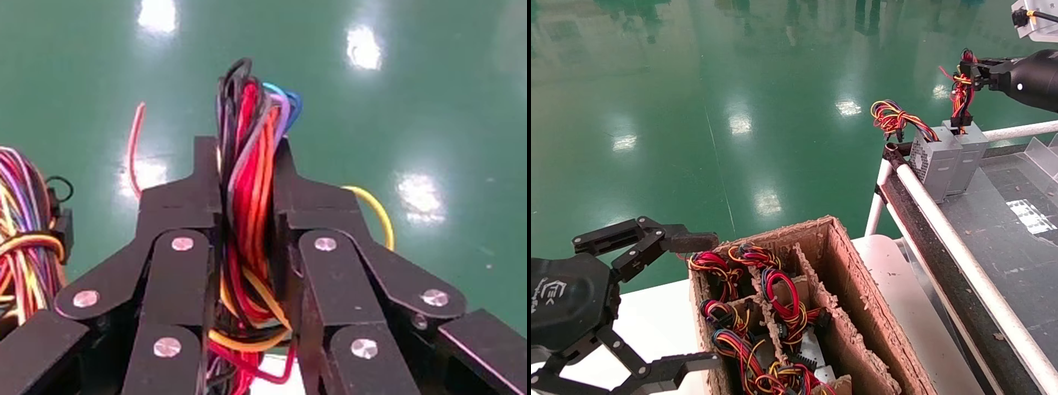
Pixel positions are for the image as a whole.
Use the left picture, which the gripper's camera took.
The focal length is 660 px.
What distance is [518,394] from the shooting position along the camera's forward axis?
8.8 centimetres

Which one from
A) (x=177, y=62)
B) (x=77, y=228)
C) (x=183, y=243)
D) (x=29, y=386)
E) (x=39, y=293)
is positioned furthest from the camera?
(x=177, y=62)

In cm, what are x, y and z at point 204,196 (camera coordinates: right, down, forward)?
(-1.2, 0.0, 13.2)

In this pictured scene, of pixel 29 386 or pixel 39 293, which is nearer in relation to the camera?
pixel 29 386

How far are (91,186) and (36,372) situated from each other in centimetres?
143.0

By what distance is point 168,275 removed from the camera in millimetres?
105

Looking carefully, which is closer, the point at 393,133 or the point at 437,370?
the point at 437,370

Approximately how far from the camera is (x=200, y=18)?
189.8 centimetres

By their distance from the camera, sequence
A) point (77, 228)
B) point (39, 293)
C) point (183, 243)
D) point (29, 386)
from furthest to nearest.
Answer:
point (77, 228) → point (39, 293) → point (183, 243) → point (29, 386)

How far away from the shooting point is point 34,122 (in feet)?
5.03

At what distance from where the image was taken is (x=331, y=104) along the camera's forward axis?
70.68 inches

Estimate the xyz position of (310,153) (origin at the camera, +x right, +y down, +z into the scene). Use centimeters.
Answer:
(11.3, -11.4, 167.3)

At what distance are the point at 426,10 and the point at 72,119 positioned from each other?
123.3 centimetres

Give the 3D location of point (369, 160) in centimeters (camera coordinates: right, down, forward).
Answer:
(26.2, -9.6, 170.4)

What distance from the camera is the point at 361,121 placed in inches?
70.19

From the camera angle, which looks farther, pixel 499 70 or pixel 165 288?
pixel 499 70

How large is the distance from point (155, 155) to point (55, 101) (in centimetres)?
29.5

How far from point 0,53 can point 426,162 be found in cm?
114.3

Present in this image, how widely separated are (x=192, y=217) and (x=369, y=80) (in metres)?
1.83

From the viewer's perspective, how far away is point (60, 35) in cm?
173.1

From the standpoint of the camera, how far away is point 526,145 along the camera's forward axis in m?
1.87

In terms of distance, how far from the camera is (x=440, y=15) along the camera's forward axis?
7.096 feet

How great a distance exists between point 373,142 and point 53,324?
5.546 ft
